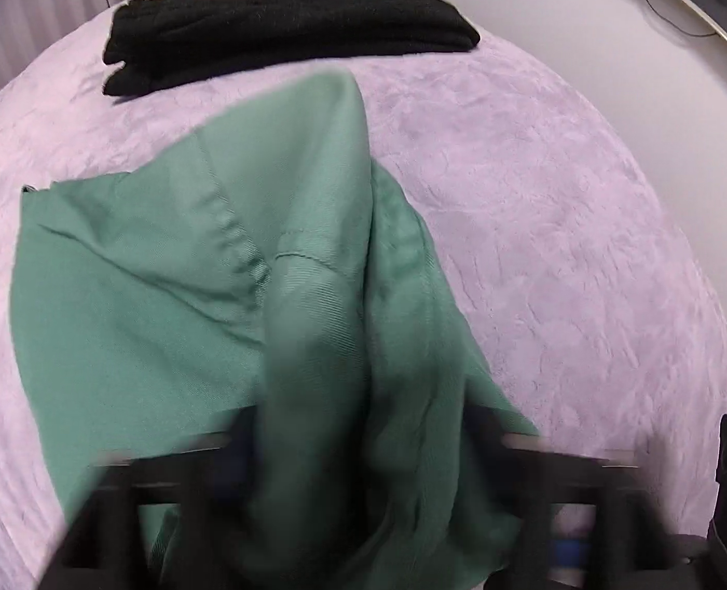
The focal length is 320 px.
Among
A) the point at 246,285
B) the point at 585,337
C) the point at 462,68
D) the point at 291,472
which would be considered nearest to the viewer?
the point at 291,472

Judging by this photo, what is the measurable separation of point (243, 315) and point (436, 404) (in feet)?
0.300

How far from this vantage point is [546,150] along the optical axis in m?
0.216

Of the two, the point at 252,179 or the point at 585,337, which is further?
the point at 585,337

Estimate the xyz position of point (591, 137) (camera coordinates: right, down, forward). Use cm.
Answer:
(23.0, -15.9, 23.3)

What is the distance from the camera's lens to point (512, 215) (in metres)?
0.196

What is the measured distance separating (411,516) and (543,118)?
0.319m

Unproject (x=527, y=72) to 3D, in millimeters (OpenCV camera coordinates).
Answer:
(189, -257, 266)

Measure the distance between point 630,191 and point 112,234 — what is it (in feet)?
1.352

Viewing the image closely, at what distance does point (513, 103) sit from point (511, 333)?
21.7 centimetres

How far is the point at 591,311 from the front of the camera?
17.4 cm

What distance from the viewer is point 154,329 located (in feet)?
0.435

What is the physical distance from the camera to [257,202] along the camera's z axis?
134 millimetres

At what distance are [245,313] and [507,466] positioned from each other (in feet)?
0.384

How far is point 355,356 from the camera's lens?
91 millimetres

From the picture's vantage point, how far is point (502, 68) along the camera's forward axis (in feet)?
0.860

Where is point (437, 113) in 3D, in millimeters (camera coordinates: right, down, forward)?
(60, -148, 225)

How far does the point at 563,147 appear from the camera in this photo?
0.722ft

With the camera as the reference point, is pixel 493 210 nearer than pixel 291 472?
No

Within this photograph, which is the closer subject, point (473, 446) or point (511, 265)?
point (473, 446)

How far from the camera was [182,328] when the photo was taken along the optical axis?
0.133m

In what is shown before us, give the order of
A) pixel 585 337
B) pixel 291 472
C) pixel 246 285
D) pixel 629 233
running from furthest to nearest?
pixel 629 233, pixel 585 337, pixel 246 285, pixel 291 472

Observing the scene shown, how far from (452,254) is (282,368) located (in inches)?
5.39
